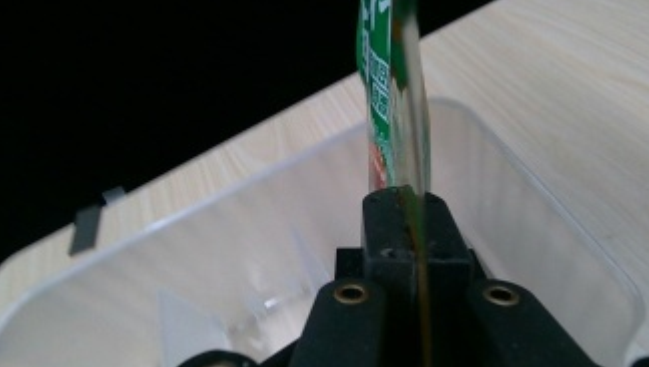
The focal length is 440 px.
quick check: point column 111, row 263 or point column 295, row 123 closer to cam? point column 111, row 263
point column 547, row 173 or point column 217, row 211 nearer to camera point column 217, row 211
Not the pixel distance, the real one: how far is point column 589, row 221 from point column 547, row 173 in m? about 0.040 m
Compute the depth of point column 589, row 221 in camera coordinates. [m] about 0.233 m
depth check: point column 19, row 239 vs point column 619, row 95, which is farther point column 19, row 239
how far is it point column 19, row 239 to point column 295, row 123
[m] about 0.693 m
